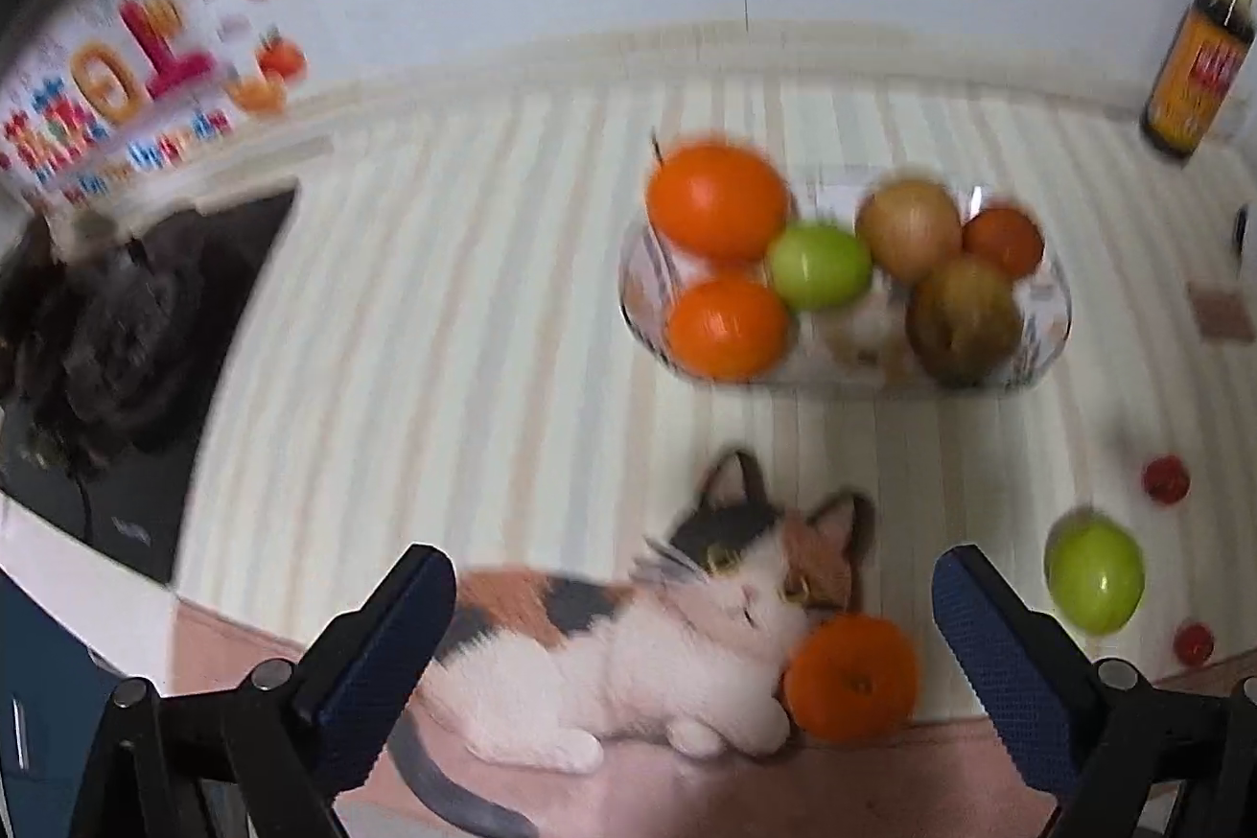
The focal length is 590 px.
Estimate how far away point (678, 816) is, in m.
0.24
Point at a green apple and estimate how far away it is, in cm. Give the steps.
Location: (822, 265)
Edge pixels: (811, 220), (828, 307)
Size in pixels = √((828 - 811)² + (307 - 220)²) = 89 px
Physical size ≈ 4.9 cm
Depth = focal length × physical size / size in pixels = 590 × 4.9 / 89 = 32.5 cm
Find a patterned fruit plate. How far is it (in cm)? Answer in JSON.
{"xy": [854, 347], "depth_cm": 33.4}
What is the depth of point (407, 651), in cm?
8.2
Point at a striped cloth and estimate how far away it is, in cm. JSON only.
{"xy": [438, 373], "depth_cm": 36.5}
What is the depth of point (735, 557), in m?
0.30
